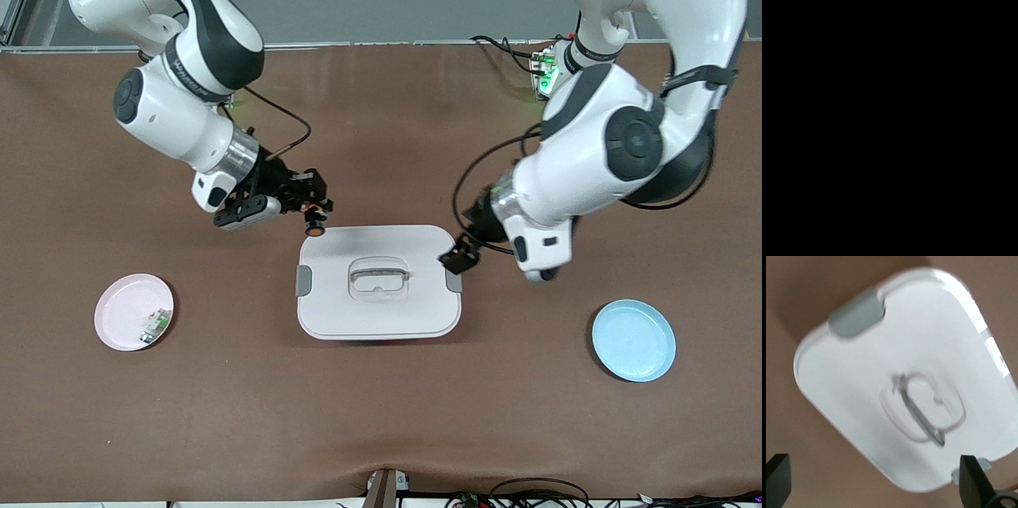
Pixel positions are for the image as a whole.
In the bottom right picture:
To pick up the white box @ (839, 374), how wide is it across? 239 mm
